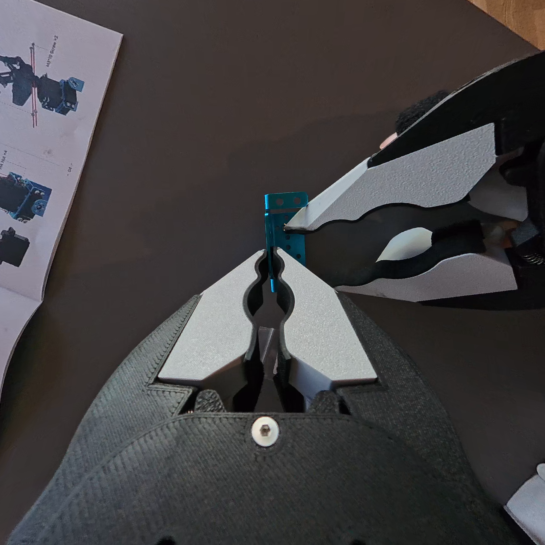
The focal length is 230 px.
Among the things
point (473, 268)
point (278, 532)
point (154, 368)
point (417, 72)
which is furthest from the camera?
point (417, 72)

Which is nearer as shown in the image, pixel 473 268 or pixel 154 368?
pixel 154 368

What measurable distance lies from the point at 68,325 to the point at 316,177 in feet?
0.740

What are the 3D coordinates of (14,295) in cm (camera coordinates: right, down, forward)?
(-20.3, 1.8, 18.0)

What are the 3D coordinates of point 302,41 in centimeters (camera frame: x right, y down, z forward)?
(2.1, -16.4, 16.2)

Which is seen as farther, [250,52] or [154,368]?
[250,52]

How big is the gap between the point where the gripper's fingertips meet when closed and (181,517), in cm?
12.8

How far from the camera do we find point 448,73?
16.0 centimetres

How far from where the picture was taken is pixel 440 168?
89 mm

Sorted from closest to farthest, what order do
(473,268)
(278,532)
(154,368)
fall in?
(278,532) < (154,368) < (473,268)

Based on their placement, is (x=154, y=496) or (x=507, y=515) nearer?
(x=154, y=496)

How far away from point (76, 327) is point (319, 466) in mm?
215

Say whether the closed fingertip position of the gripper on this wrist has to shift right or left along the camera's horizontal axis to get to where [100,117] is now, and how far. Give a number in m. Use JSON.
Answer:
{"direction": "left", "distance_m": 0.128}

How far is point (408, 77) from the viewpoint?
161mm

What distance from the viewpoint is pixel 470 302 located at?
0.115 metres

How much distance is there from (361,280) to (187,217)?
132mm

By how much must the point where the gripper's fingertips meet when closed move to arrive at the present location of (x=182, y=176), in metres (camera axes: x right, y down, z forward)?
(-0.067, -0.057, 0.019)

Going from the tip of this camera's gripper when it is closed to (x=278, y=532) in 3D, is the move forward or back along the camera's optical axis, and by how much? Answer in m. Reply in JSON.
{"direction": "back", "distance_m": 0.115}

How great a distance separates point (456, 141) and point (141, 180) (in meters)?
0.190

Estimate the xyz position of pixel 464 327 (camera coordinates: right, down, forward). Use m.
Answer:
(0.144, 0.041, 0.172)

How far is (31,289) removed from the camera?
0.179m

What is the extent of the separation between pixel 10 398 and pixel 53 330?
0.230 ft

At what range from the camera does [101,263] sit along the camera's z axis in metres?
0.178

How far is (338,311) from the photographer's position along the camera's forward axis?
3.44 inches

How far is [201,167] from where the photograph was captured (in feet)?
0.560

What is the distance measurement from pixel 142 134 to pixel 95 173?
0.047m

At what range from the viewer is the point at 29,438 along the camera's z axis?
0.623 ft
